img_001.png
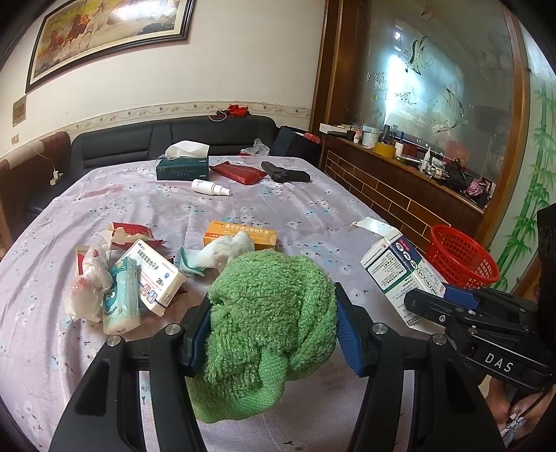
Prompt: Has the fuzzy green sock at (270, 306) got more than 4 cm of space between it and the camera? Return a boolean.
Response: true

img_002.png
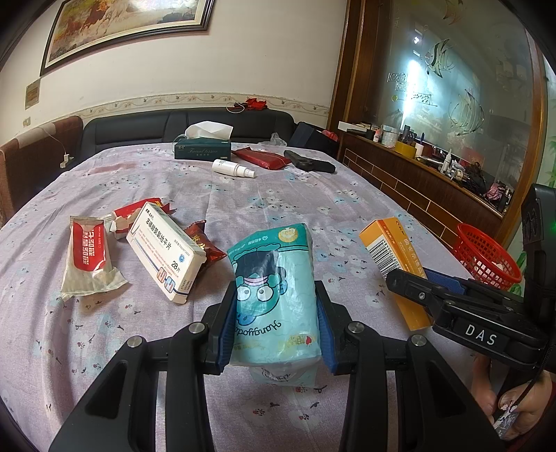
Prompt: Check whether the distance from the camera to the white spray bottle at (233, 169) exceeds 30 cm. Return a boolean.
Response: true

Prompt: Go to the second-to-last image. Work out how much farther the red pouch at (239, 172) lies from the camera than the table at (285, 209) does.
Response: 12.7 cm

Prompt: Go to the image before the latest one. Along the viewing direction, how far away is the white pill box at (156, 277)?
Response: 18.8 cm

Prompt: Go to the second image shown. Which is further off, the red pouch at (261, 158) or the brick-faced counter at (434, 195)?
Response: the brick-faced counter

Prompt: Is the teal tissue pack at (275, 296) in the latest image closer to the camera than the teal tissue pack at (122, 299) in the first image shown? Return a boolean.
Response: true

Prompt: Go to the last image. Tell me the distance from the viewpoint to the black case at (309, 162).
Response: 55.4 cm

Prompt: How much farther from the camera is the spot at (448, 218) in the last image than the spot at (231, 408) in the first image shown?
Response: 54.6 cm

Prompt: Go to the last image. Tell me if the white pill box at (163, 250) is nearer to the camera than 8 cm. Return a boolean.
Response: false

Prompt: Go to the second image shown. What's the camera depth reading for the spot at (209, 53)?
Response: 121.0 cm

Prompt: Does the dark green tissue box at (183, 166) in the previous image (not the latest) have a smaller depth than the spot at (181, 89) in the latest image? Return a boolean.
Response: true

